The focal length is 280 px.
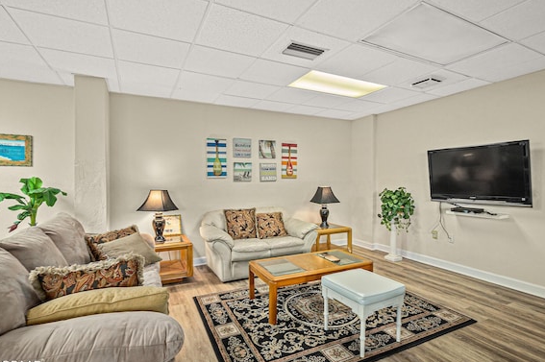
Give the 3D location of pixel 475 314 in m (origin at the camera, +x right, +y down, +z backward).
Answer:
(2.10, 1.38, -2.92)

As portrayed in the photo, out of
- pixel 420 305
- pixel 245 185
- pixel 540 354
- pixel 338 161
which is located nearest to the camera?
pixel 540 354

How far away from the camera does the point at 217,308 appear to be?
302cm

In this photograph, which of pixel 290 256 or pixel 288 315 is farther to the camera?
pixel 290 256

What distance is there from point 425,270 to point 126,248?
4.15 meters

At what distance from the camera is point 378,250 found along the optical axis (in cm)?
549

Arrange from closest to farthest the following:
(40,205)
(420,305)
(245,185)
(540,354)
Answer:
(540,354) → (420,305) → (40,205) → (245,185)

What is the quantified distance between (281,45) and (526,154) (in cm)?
314

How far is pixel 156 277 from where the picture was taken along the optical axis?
2680 millimetres

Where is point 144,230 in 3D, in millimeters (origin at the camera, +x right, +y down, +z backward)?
(-1940, 758, -4239)

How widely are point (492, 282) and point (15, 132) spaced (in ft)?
21.5

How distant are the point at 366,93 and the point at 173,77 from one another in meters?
2.76

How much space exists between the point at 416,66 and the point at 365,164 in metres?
2.78

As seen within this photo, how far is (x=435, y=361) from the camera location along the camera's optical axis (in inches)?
86.0

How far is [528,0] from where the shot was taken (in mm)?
2009

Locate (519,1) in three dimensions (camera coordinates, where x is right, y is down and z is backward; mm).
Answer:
(1777, -1294, -2019)

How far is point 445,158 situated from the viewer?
4212 millimetres

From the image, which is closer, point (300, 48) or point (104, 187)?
point (300, 48)

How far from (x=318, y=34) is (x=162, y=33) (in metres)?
1.36

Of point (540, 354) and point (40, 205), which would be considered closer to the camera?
point (540, 354)

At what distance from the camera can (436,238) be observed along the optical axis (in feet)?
14.8

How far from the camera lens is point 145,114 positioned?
4265 mm

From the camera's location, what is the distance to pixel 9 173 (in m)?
3.56
